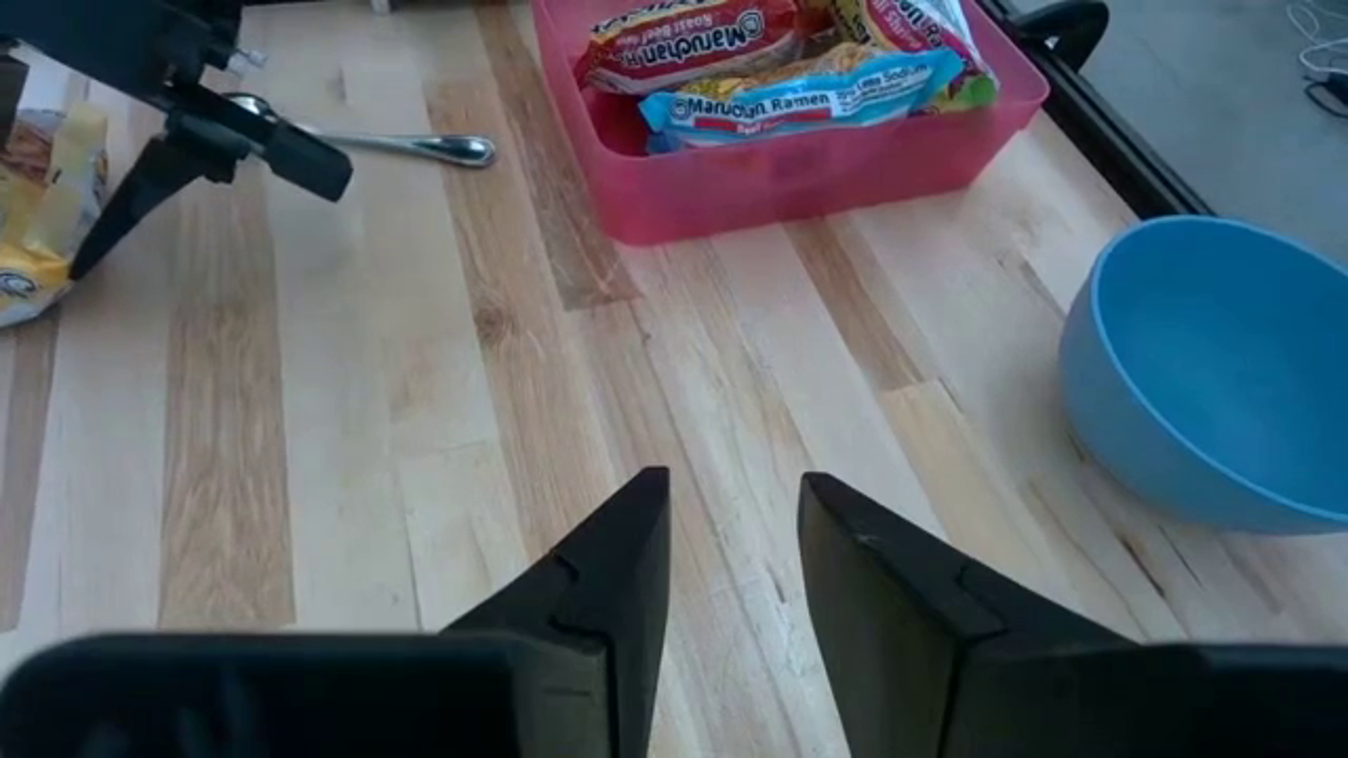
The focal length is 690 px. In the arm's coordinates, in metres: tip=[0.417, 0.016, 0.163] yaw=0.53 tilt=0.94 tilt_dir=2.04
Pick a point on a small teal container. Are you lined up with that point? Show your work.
Small teal container: pixel (1205, 335)
Going straight down, the gripper lands at: (661, 689)
Gap right in the image ≈ 0.270 m
Gap up in the image ≈ 0.163 m
Image right, in the arm's axes = (cos(yaw), sin(yaw)) = (cos(0.53), sin(0.53)) = (0.863, 0.506)
Image up, in the arm's axes = (-sin(yaw), cos(yaw)) = (-0.506, 0.863)
Move = gap right × image right + gap up × image up = 0.270 × (0.863, 0.506) + 0.163 × (-0.506, 0.863) = (0.151, 0.277) m
Goal = tip + move = (0.417, 0.016) + (0.151, 0.277) = (0.568, 0.293) m
Distance to move = √(0.151² + 0.277²) = 0.315 m
Lined up (within 0.02 m)? 0.315 ≥ 0.02, so no
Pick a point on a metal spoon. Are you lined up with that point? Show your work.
Metal spoon: pixel (456, 148)
Going straight down, the gripper lands at: (661, 689)
Gap right in the image ≈ -0.120 m
Gap up in the image ≈ 0.276 m
Image right, in the arm's axes = (cos(yaw), sin(yaw)) = (cos(0.53), sin(0.53)) = (0.863, 0.506)
Image up, in the arm's axes = (-sin(yaw), cos(yaw)) = (-0.506, 0.863)
Move = gap right × image right + gap up × image up = -0.120 × (0.863, 0.506) + 0.276 × (-0.506, 0.863) = (-0.243, 0.177) m
Goal = tip + move = (0.417, 0.016) + (-0.243, 0.177) = (0.174, 0.193) m
Distance to move = √((-0.243)² + 0.177²) = 0.301 m
Lined up (within 0.02 m)? 0.301 ≥ 0.02, so no
